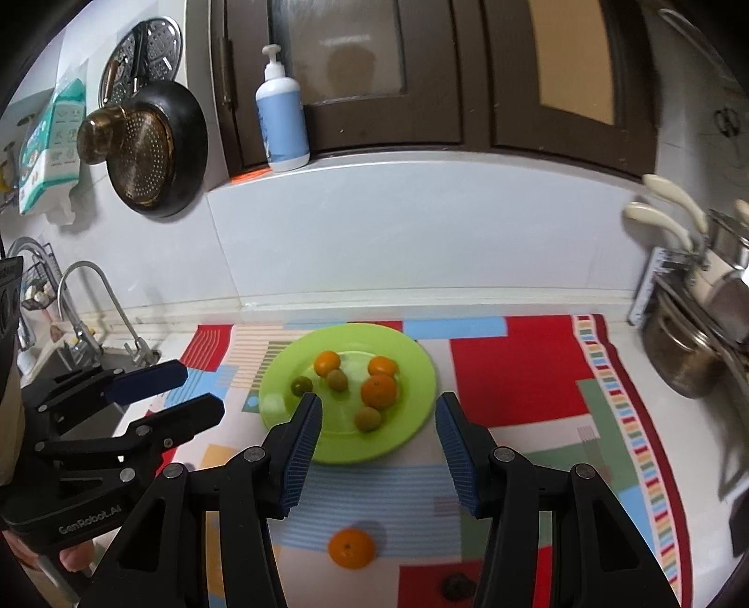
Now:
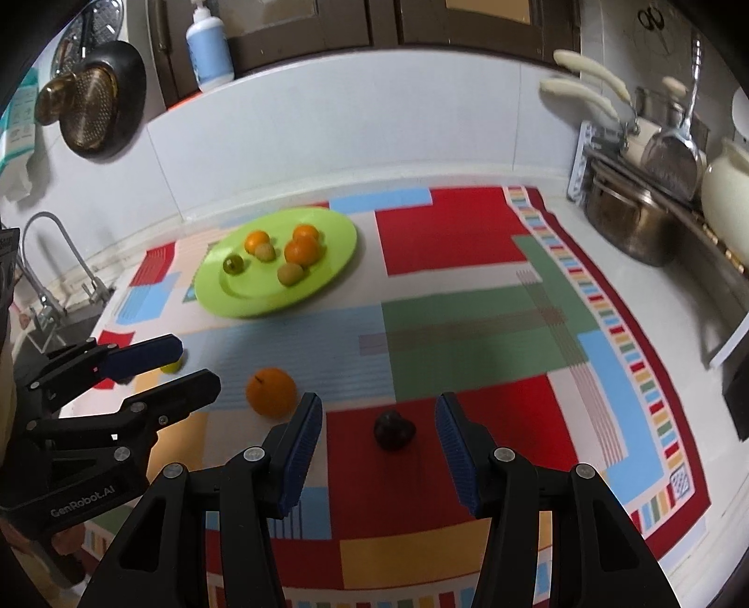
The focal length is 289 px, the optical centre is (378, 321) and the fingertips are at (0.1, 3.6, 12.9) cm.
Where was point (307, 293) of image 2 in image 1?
[385, 449]
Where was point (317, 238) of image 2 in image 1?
[393, 374]
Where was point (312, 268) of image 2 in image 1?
[387, 410]
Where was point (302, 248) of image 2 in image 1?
[379, 389]
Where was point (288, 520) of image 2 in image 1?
out of view
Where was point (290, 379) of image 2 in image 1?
[364, 532]
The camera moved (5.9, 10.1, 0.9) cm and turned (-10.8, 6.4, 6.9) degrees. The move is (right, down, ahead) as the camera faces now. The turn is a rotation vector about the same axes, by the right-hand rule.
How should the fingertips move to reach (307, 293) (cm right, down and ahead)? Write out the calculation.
In image 1: (385, 449)
Lens distortion: too large to triangulate
Depth by eye ~ 27.8 cm
Right of the camera ~ -7.0 cm
Down from the camera ~ -2.7 cm
Offset = (right, down, depth) - fingertips = (-7.0, -2.7, 27.8) - (0.1, 3.6, 12.9) = (-7.1, -6.3, 14.9) cm
Between the fingers? no
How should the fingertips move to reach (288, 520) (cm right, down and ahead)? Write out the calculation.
In image 1: out of view, so can't triangulate
Depth by eye ~ 15.9 cm
Right of the camera ~ -6.3 cm
Down from the camera ~ 13.8 cm
Offset = (right, down, depth) - fingertips = (-6.3, 13.8, 15.9) - (0.1, 3.6, 12.9) = (-6.4, 10.2, 3.0) cm
Between the fingers? no
